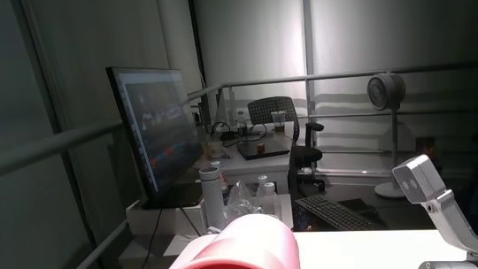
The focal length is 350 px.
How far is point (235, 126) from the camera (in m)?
2.553
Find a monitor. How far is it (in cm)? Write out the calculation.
Position in the image: (150, 96)
Opposite edges: (142, 69), (177, 178)
Apparent span = √((177 − 142)² + (178 − 69)²) = 114 px
True span ≈ 36.2 cm
Distance from the camera = focal length × true span ÷ apparent span = 350 × 36.2 ÷ 114 = 111.1 cm
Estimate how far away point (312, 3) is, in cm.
300.2
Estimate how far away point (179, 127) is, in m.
1.311
